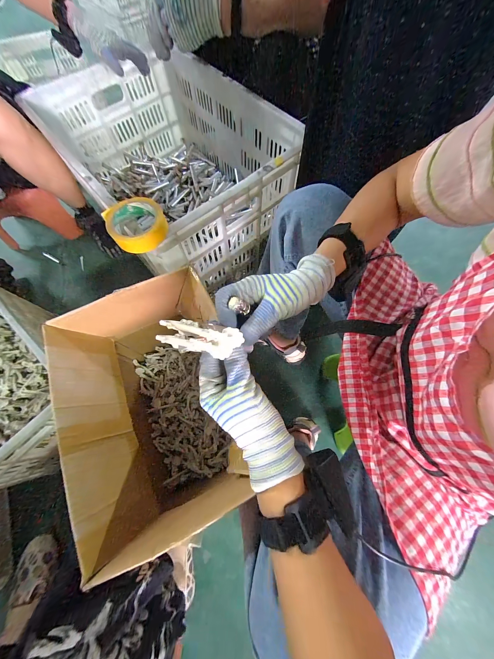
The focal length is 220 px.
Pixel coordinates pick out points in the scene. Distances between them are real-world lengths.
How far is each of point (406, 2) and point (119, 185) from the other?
2.549 ft

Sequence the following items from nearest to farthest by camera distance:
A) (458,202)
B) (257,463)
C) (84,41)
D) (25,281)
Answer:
1. (257,463)
2. (458,202)
3. (84,41)
4. (25,281)

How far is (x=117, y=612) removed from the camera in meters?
0.244

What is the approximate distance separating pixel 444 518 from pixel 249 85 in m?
0.968

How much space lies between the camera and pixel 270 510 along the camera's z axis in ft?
0.634

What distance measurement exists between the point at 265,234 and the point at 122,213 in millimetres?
385

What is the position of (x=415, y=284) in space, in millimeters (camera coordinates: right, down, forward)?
(302, -78, 400)

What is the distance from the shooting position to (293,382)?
2.323 ft

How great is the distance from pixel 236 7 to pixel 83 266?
834 mm

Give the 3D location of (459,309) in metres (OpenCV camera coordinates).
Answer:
(0.213, -0.019, 0.223)

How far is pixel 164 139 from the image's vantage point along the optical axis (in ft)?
2.798

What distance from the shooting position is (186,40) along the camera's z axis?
1.777 feet

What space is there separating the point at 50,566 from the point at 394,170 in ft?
3.530

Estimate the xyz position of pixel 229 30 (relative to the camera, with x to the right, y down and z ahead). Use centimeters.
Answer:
(-4.0, -69.0, 53.6)

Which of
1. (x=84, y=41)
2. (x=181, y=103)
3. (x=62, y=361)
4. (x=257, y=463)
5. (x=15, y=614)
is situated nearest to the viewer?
(x=257, y=463)

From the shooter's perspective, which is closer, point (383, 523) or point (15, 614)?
point (383, 523)

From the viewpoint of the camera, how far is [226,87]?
61.7 centimetres

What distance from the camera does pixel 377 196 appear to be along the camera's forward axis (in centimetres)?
31.6

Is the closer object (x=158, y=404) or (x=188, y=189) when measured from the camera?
(x=158, y=404)

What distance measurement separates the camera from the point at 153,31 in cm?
54.0

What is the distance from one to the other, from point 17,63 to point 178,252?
1278 millimetres

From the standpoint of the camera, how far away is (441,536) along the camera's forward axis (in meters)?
0.257

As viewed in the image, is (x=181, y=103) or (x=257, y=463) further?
(x=181, y=103)
